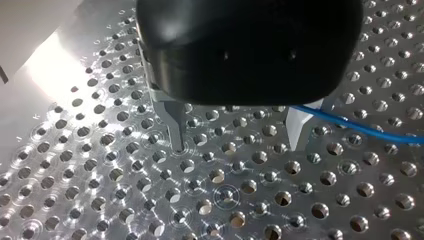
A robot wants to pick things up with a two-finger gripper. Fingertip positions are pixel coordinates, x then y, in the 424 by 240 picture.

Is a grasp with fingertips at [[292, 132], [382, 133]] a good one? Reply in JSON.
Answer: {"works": true}

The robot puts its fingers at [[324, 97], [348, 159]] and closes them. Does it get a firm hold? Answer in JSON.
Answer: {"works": true}

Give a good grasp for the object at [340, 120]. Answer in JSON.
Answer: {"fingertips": [[297, 123], [375, 127]]}

